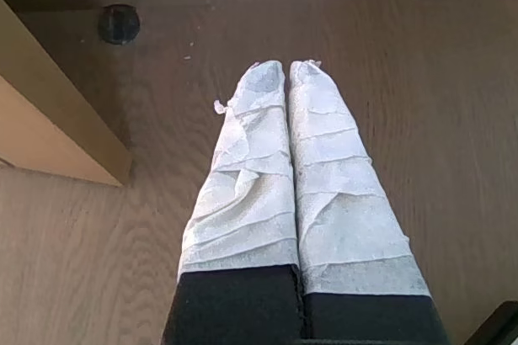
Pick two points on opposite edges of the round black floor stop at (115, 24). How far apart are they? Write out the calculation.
True size: about 6.2 cm
Opposite edges: (98, 24), (139, 24)
Apparent size = 139 - 98 = 41 px
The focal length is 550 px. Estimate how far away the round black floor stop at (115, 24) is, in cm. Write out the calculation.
Depth = focal length * true size / apparent size = 550 * 6.2 / 41 = 83.2 cm
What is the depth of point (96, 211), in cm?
73.0
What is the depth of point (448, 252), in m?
0.702
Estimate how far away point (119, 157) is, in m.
0.668
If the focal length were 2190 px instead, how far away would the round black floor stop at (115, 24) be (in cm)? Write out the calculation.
Depth = focal length * true size / apparent size = 2190 * 6.2 / 41 = 331.2 cm
